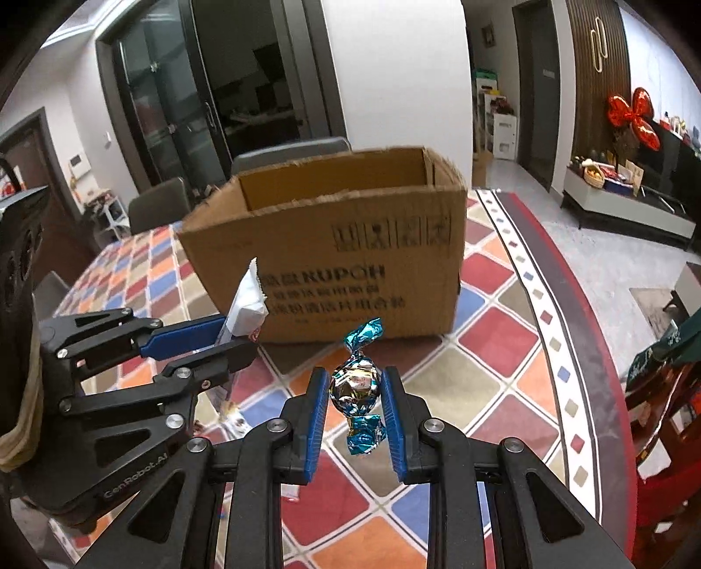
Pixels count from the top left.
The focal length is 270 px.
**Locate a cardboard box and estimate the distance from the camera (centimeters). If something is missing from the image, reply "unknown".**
(333, 244), 18.8 cm

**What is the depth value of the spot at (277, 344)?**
28.8 cm

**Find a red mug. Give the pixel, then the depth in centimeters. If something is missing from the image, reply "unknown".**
unknown

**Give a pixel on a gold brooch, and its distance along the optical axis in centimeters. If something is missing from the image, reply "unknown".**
unknown

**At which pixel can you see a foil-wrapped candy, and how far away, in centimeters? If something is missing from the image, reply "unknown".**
(354, 387), 10.9 cm

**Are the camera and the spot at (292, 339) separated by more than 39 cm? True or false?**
false

